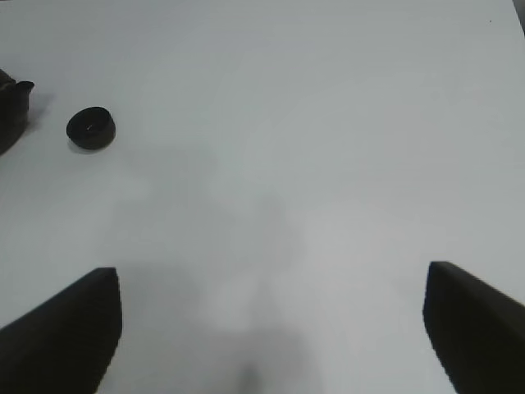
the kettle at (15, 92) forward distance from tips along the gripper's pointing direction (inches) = 12.4
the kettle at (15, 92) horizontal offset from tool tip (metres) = 0.237 to the left
